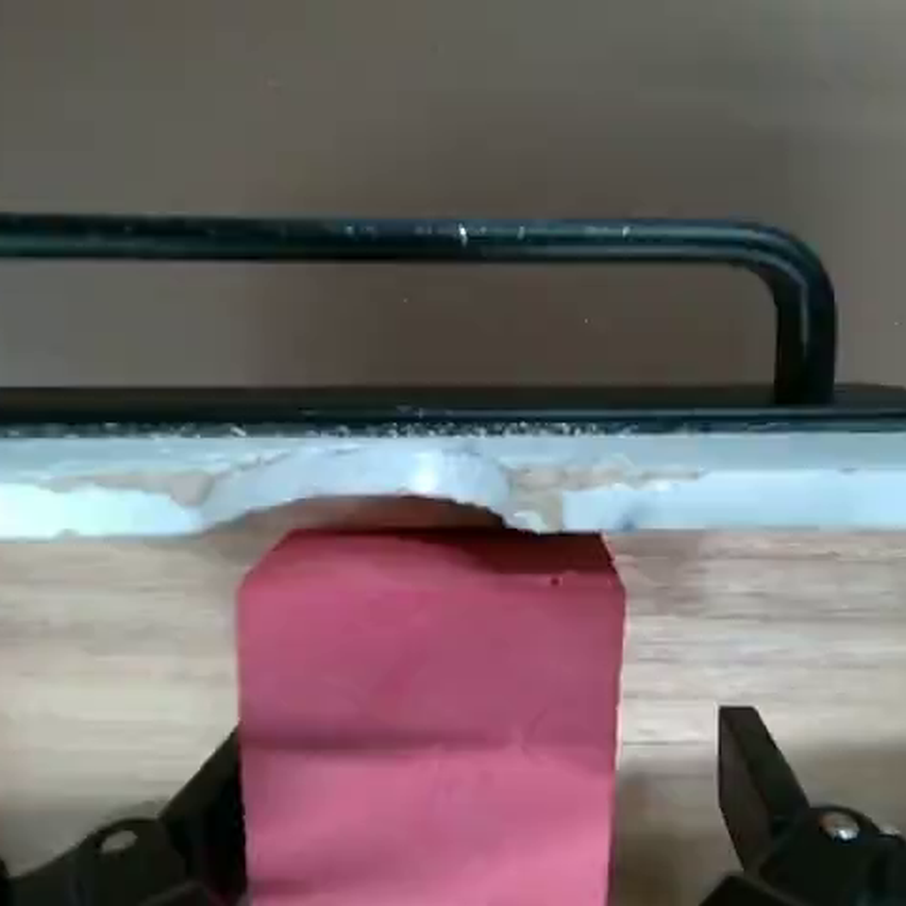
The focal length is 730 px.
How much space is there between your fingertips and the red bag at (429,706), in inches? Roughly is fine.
2
